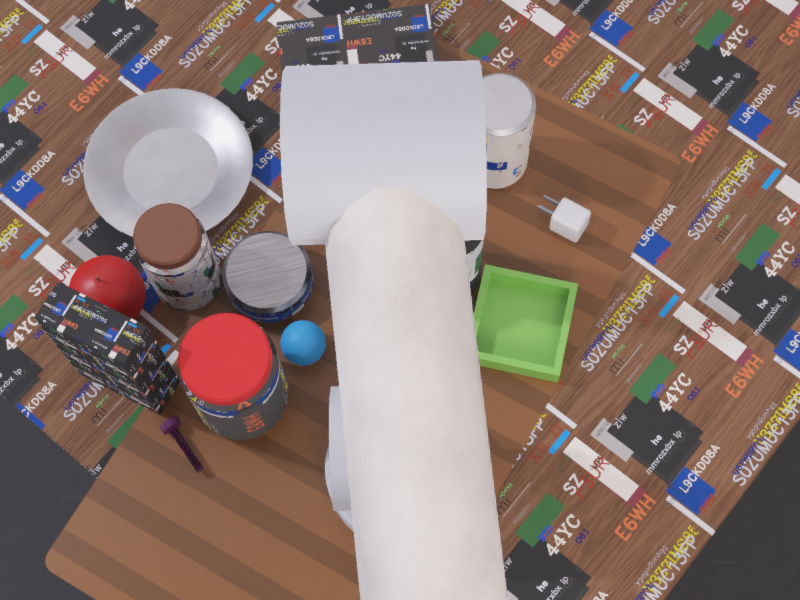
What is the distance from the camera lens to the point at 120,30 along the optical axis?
55.75 inches

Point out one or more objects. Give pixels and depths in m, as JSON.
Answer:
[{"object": "plate", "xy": [168, 158], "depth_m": 1.358}, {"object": "charger", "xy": [567, 218], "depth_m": 1.296}]

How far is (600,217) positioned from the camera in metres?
1.330

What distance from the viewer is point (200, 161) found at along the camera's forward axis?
135.6 cm

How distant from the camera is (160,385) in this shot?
122.9 centimetres

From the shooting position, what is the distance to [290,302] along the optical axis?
1.269 meters

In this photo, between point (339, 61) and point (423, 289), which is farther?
point (339, 61)

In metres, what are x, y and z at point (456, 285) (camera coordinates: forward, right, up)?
(0.767, 0.032, 0.008)

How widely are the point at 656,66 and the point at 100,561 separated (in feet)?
2.426

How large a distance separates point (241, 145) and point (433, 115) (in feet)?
2.028

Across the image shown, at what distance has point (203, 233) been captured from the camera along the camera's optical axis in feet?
4.010

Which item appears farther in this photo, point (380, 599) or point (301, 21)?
point (301, 21)

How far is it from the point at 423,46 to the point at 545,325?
1.039ft

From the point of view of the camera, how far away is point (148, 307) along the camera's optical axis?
1307 millimetres

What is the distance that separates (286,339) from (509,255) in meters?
0.237

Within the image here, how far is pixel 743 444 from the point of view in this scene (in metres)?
1.248

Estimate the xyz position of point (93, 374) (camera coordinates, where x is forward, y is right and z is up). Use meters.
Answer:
(1.244, -0.284, -0.069)
